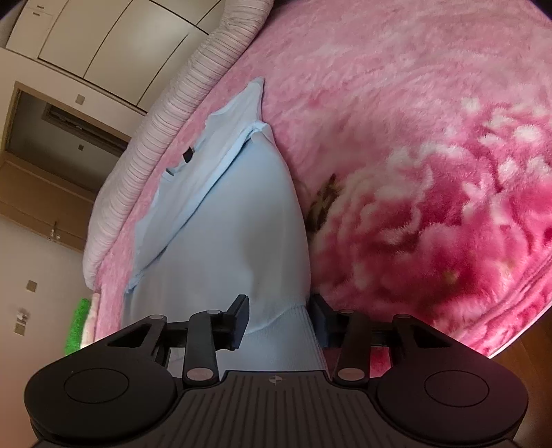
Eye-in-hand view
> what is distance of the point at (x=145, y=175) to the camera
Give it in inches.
It's roughly 32.0 inches from the lens.
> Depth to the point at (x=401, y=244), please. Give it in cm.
Depth: 12.2 centimetres.
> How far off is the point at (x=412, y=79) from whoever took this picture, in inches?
The point at (x=412, y=79) sits about 5.9 inches away.
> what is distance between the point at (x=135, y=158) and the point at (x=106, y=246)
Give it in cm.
It's about 45.4 centimetres.
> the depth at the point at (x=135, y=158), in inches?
It's 30.5 inches away.
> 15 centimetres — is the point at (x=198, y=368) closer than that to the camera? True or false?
true
